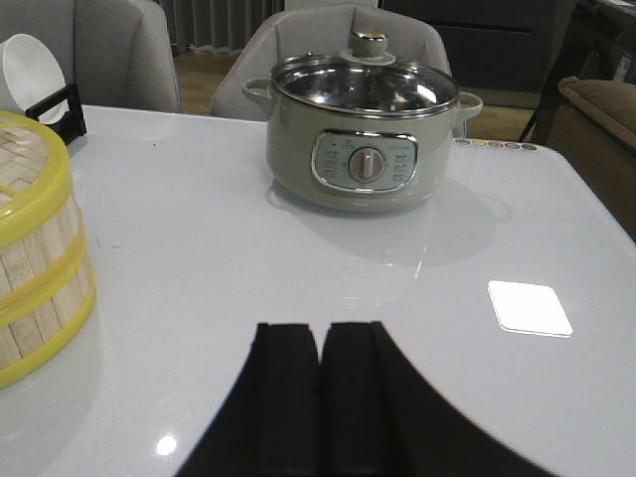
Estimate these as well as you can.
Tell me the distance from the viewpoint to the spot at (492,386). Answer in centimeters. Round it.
41
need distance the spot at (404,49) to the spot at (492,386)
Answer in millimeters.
697
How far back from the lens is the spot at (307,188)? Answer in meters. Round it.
0.59
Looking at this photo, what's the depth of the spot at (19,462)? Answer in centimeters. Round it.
33
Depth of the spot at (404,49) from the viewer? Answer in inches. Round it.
36
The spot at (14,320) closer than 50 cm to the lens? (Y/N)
Y.
